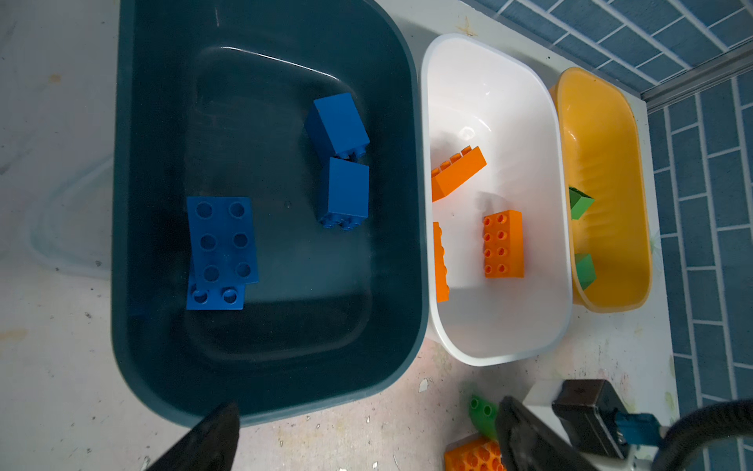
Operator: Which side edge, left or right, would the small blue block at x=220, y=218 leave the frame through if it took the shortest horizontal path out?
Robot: Left
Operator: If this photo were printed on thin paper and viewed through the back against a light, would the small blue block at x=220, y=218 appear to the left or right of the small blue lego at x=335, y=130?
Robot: Right
